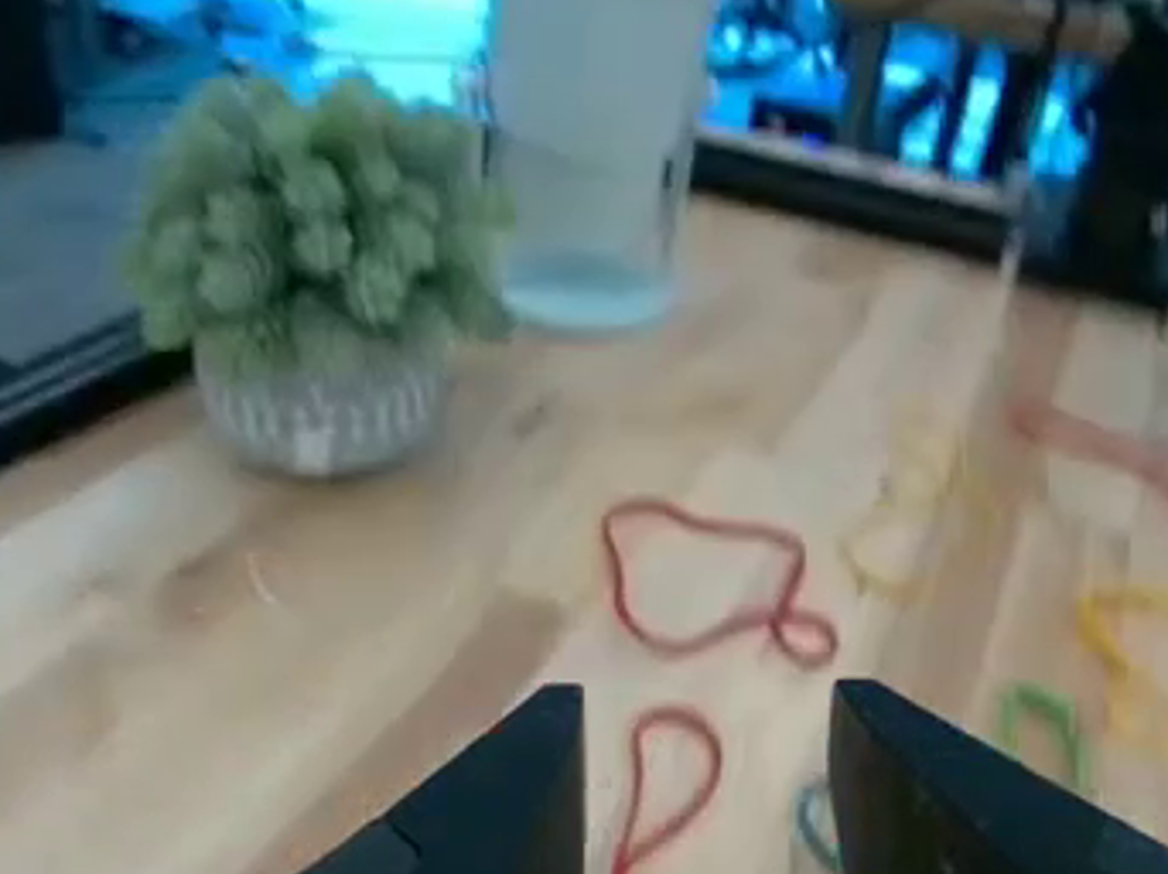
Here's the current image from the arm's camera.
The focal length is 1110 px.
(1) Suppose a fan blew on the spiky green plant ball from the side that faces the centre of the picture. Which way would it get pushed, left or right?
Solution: Left
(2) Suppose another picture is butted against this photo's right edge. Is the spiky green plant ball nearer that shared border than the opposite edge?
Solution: No
